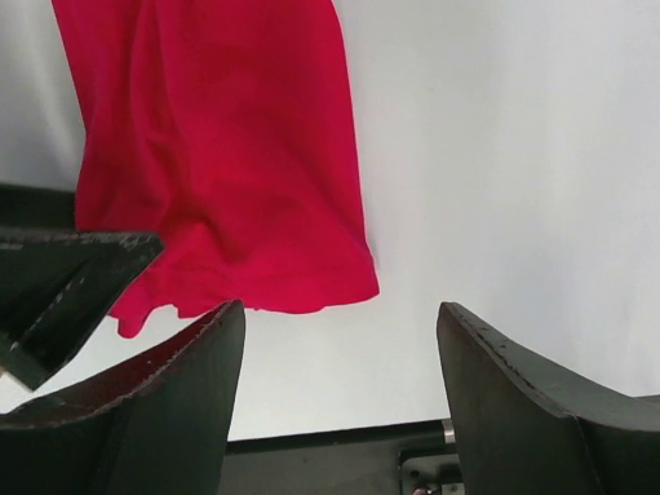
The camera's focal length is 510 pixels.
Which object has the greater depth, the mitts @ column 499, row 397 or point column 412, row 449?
not in frame
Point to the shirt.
column 209, row 136
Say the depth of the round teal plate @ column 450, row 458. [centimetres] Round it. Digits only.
no round teal plate in view
